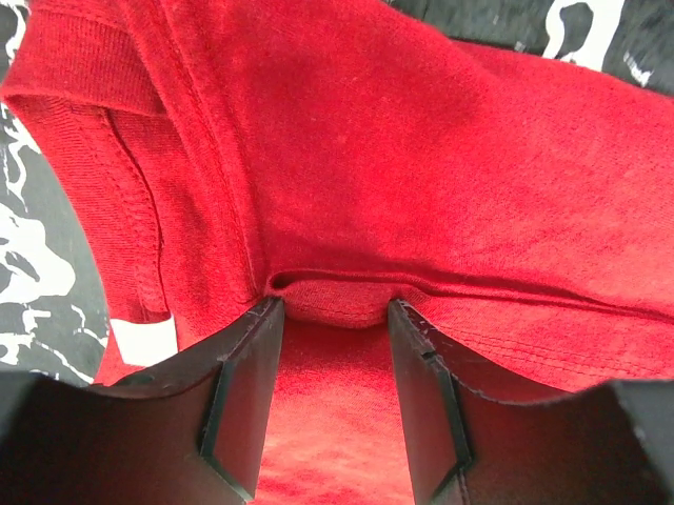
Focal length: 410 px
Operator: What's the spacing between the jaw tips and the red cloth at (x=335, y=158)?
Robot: 56 mm
